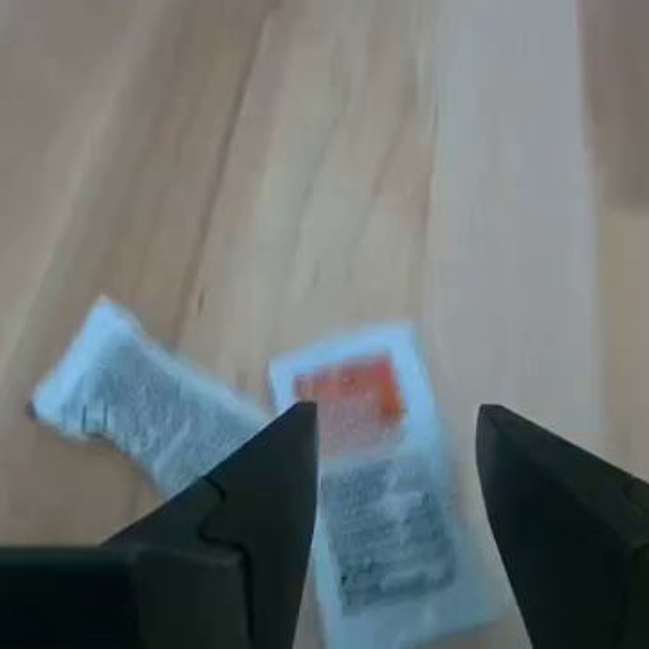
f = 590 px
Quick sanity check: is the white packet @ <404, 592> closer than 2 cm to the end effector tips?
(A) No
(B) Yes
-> A
